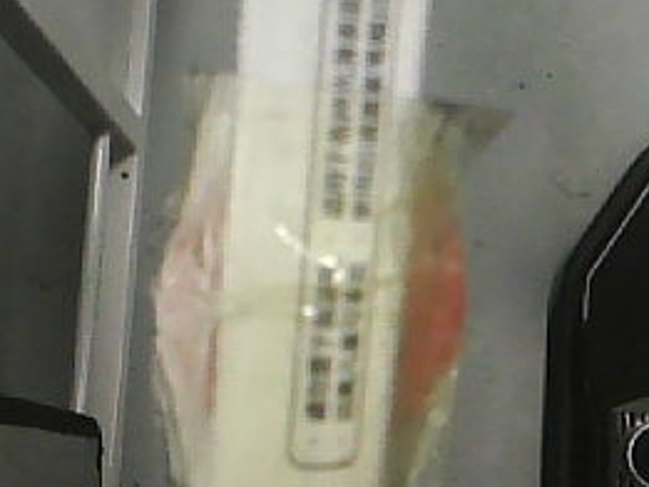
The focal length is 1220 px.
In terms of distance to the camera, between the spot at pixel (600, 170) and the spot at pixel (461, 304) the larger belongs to the spot at pixel (600, 170).
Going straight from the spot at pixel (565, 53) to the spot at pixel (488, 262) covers 19.7cm.
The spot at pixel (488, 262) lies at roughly 105.2cm from the camera.
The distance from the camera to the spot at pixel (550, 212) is 105.9cm.
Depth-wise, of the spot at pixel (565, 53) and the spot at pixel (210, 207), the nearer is the spot at pixel (210, 207).
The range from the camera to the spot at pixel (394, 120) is 8.4cm.
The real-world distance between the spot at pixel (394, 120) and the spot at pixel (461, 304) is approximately 1.7cm.
